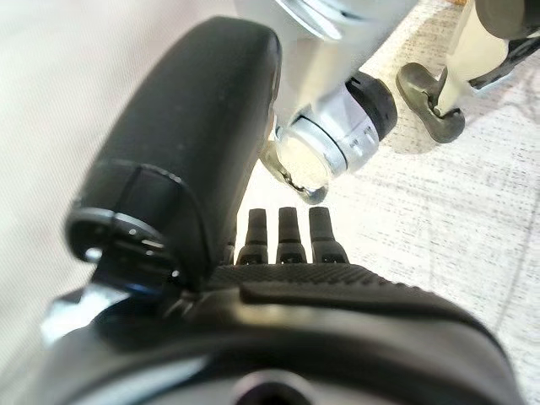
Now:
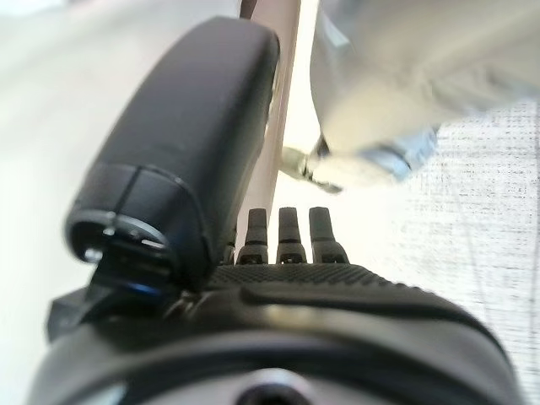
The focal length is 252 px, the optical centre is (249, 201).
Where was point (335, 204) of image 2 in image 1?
hidden
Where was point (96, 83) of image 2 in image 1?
[97, 16]
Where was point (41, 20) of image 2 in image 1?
out of view
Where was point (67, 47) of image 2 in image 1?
out of view
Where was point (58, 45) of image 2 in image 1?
out of view
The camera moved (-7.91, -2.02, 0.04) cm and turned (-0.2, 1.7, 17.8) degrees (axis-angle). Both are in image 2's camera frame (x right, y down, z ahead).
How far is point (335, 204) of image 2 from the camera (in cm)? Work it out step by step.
Match in image 1: hidden, so can't triangulate
Depth by eye ≈ 60.9 cm
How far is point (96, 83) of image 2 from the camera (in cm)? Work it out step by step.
Match in image 1: (97, 16)
Lens distortion: small
Without the rotation = (97, 16) rotated by (0.2, -1.7, -17.8) degrees = (35, 68)
Shift in x = 35 - 96 = -61 px
Pixels from centre = 35 - 249 = -214 px
Depth = (focal length × move right - pixels from centre × move ahead) / shift = (252 × (-7.91) - (-214) × 0.04) / (-61) = (-1993.32 - (-8.56)) / (-61) = -1984.76 / (-61) = 32.5 cm
